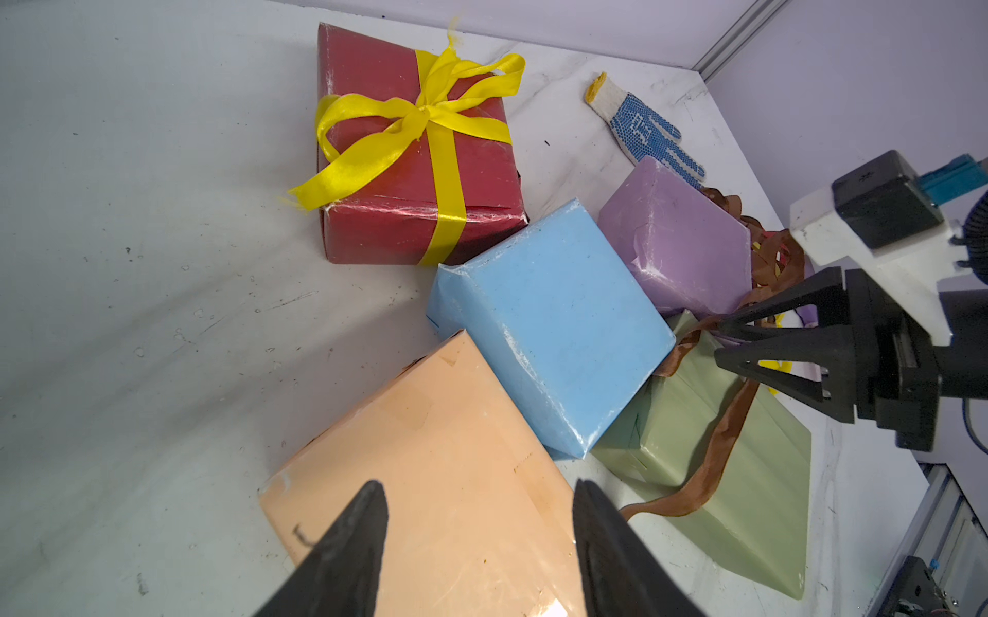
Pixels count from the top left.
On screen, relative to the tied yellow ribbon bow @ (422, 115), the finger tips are lower.
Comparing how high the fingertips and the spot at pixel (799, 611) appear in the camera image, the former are higher.
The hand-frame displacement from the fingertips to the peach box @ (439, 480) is 24 mm to the left, 70 mm down and 60 mm forward.
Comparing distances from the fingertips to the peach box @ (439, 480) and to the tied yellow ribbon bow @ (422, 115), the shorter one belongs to the peach box.
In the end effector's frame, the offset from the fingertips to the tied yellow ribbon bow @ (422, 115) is 41 mm to the left, 89 mm up and 191 mm forward.
